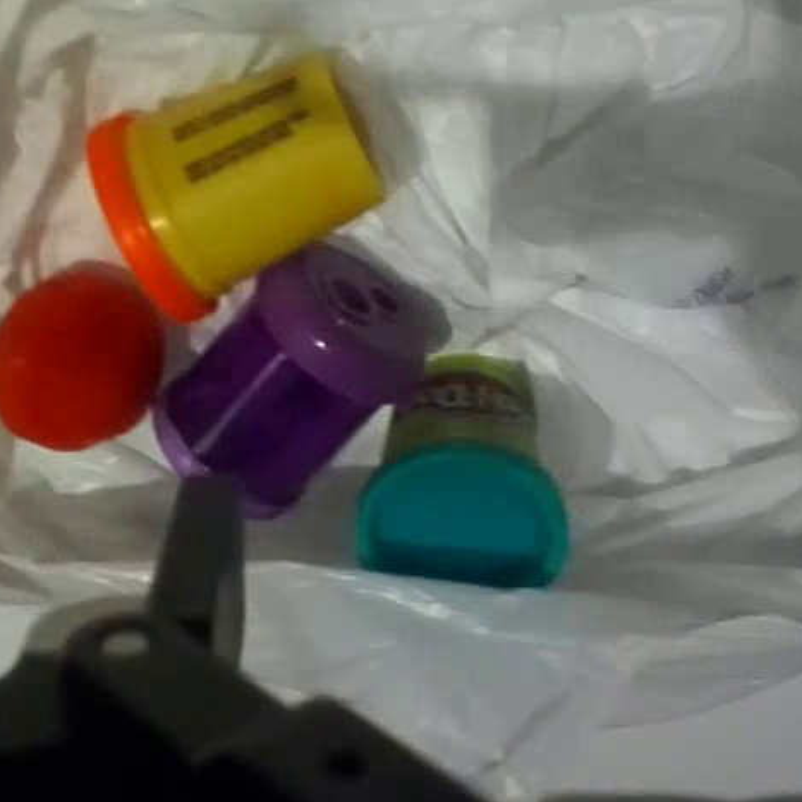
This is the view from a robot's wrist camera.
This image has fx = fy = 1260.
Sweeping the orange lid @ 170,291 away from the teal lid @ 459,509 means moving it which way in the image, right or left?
Left.
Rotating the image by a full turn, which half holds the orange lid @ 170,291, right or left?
Left.
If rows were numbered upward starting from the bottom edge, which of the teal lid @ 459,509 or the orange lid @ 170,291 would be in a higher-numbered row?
The orange lid.
